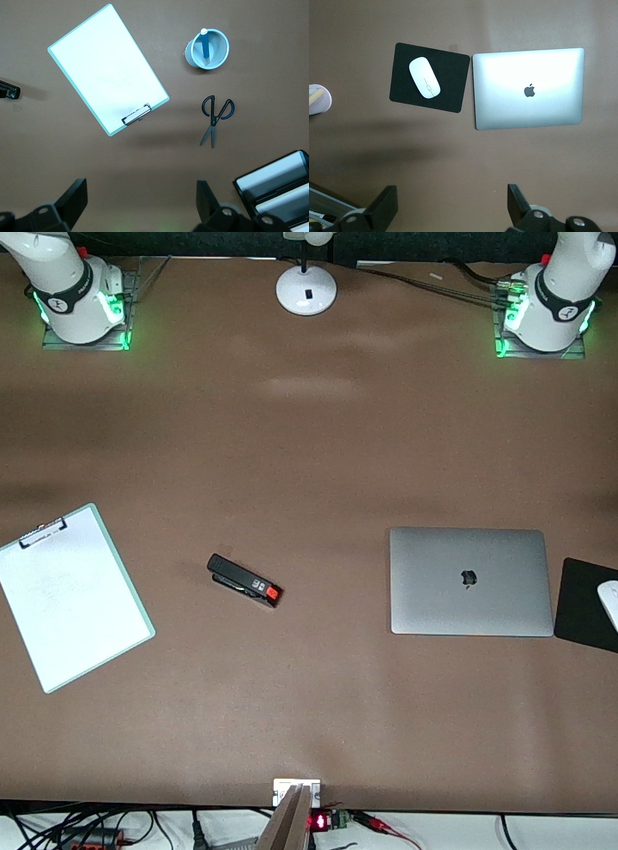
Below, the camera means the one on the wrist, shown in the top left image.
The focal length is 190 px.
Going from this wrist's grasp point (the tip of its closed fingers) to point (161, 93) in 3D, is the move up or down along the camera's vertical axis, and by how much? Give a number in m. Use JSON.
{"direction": "up", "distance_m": 0.130}

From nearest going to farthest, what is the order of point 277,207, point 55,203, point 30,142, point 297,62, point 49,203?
point 55,203 → point 277,207 → point 297,62 → point 30,142 → point 49,203

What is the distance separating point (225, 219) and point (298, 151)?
63.4 cm

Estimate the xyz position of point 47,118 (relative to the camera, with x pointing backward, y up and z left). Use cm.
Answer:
(-56.9, -0.4, 33.1)

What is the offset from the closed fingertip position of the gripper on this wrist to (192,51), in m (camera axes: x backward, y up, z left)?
(-0.273, 0.214, -0.097)

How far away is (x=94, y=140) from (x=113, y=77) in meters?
0.204

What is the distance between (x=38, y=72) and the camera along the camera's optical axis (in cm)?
53.9

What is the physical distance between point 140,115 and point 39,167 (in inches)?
14.81

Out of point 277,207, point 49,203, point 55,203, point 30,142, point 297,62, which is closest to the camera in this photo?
point 55,203

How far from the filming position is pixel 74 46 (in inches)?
20.59

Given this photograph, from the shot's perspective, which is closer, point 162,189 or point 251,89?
point 251,89

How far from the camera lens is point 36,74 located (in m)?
0.540

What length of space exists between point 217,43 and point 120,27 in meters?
0.267

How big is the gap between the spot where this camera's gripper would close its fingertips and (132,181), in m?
0.481

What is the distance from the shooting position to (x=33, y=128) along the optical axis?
57.6 cm

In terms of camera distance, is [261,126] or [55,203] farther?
[261,126]

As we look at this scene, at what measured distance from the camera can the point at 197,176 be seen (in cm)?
61.0

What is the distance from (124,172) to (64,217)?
511 millimetres

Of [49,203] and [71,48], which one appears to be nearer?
[71,48]

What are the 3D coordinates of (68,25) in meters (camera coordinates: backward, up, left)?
(-0.513, 0.253, 0.240)

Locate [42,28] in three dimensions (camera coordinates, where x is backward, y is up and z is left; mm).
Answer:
(-514, 246, 314)

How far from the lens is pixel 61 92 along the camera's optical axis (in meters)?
0.552

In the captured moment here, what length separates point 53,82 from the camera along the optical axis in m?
0.546

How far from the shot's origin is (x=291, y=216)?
0.487 metres

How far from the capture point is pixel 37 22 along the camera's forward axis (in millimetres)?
510

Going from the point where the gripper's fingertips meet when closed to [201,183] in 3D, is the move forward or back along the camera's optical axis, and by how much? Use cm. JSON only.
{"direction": "back", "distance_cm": 2.3}

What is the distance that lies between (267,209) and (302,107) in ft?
1.050
